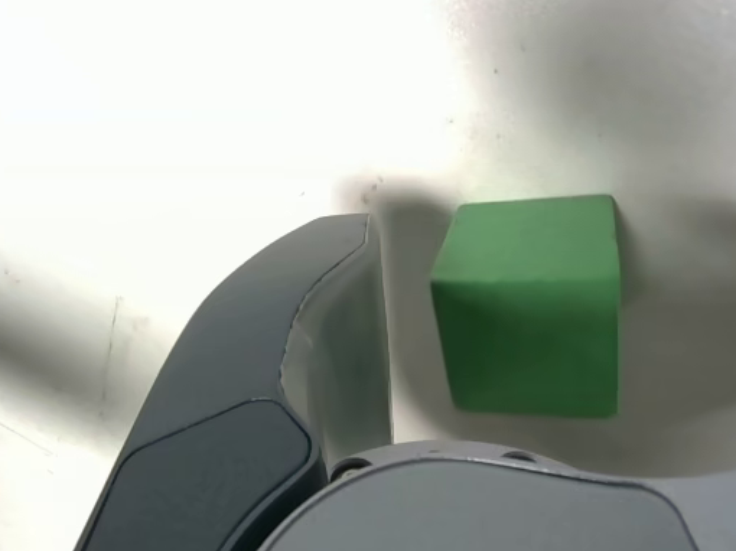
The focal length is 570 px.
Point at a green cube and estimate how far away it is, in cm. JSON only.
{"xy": [526, 277], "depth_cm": 11.8}
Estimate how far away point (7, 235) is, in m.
0.221
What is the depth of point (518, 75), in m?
0.134
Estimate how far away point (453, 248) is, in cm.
13.4
